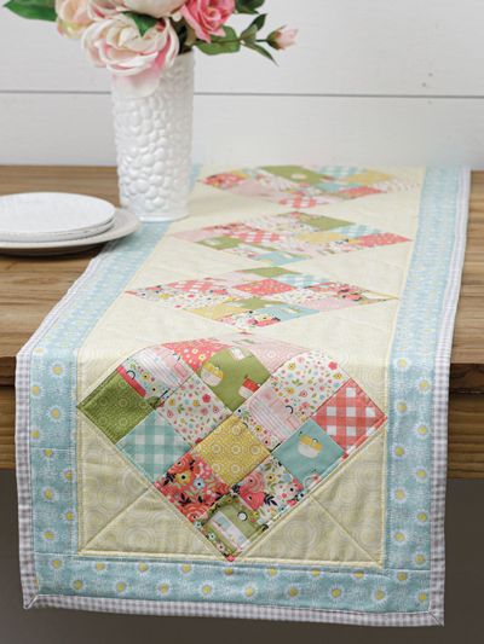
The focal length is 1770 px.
Prompt: So how far is the white vase near (156, 144) from the quilted table runner near (253, 405) (feet)? Number only.
Response: 2.1

Prompt: Does the white vase near (156, 144) measure less than 0.8 feet from side to side? (Y/N)
Response: Y

Prompt: Estimate the actual length of the white vase near (156, 144). Report lengths in feet. Number only.
Response: 0.8

Prompt: The quilted table runner — depth (feet)? Number only.
Response: 6.3

Prompt: Depth of the white vase near (156, 144) from the viewer (feet)? Number only.
Response: 8.1

